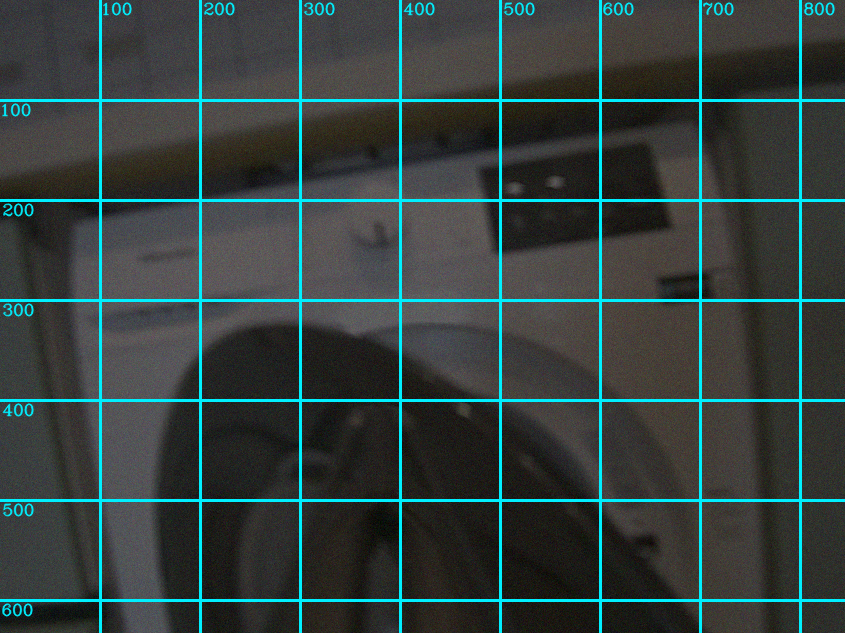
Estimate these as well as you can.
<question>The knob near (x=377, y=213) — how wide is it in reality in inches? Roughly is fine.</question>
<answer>2</answer>
